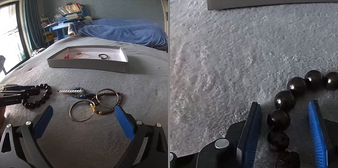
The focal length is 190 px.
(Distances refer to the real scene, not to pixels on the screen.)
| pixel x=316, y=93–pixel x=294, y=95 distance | 0.018 meters |
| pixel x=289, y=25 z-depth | 0.177 meters |
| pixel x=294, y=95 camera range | 0.127 meters |
